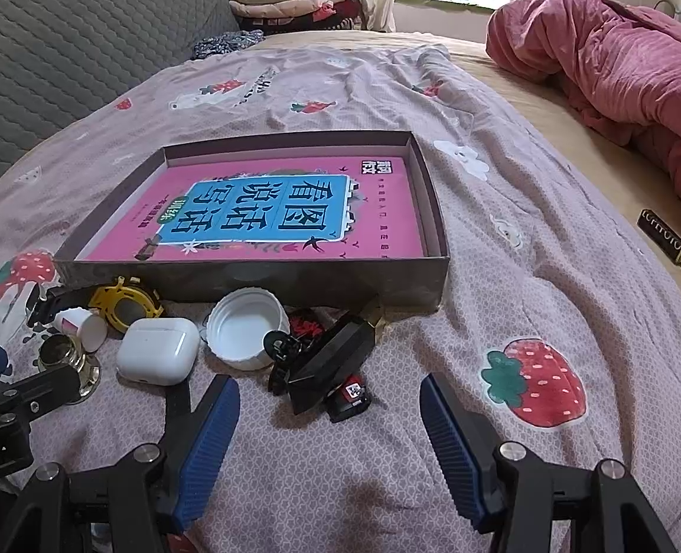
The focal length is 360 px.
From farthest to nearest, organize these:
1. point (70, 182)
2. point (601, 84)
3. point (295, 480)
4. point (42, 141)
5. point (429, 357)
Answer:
point (42, 141)
point (601, 84)
point (70, 182)
point (429, 357)
point (295, 480)

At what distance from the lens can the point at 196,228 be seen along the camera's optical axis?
298mm

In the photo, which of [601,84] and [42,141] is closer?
[601,84]

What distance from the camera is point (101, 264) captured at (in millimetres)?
222

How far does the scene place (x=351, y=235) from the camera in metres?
0.279

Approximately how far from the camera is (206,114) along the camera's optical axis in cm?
55.0

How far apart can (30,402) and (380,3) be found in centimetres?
275.7

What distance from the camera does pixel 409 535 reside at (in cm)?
13.3

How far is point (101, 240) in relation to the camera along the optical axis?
0.292m

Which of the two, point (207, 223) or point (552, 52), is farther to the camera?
point (552, 52)

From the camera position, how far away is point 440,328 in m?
0.213

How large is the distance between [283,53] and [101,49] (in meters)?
0.553

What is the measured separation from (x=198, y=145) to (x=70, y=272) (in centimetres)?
22.9

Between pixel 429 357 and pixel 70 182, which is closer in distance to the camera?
pixel 429 357

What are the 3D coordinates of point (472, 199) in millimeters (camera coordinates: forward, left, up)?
(316, -122, 72)

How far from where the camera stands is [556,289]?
0.245 m

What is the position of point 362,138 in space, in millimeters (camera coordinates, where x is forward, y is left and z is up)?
(383, -25, 153)

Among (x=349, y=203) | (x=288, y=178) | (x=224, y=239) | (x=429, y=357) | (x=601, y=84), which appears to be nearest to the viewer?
(x=429, y=357)

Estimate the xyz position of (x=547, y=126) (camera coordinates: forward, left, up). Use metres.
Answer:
(0.546, -0.379, 0.277)

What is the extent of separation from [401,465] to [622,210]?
411 mm

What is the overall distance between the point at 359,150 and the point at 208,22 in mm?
1487

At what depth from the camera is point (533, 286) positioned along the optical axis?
0.247 m

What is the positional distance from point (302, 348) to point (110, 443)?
13.0 cm
